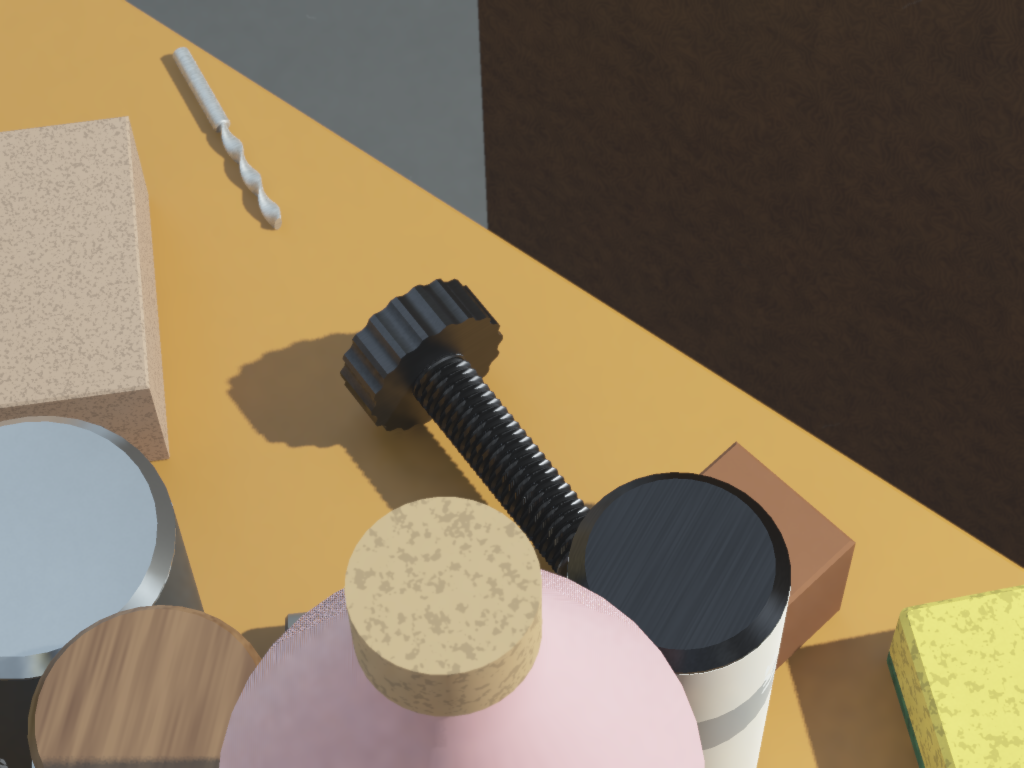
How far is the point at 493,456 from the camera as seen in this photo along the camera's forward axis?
0.69m

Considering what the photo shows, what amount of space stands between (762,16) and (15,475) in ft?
2.24

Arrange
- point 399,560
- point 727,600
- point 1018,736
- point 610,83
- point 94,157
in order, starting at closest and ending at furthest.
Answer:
point 399,560 → point 727,600 → point 1018,736 → point 94,157 → point 610,83

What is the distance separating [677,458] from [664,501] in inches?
6.29

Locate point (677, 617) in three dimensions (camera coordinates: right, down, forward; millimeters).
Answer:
(38, 54, 551)

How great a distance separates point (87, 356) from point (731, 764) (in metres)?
0.23

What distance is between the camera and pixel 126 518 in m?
0.59

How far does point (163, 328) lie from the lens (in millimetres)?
753

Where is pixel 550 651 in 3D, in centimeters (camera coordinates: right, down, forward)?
(0.6, 4.3, 38.3)

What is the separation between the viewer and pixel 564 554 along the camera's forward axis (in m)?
0.68

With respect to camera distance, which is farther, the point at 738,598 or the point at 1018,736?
the point at 1018,736

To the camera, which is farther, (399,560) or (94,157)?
(94,157)

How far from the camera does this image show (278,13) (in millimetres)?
1959

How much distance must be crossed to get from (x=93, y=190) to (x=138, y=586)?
0.18 metres

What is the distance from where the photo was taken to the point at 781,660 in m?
0.69

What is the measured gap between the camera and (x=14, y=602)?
0.58 metres

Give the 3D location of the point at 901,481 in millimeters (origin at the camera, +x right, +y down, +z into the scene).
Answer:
(238, 60, 1451)

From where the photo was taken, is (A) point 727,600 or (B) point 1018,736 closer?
(A) point 727,600

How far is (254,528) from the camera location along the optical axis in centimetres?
71.6

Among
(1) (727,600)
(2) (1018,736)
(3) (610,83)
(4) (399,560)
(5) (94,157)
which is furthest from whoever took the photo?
(3) (610,83)

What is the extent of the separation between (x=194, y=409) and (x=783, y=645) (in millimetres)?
198

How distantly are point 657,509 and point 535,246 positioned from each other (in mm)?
980

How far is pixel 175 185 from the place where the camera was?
78.2 cm
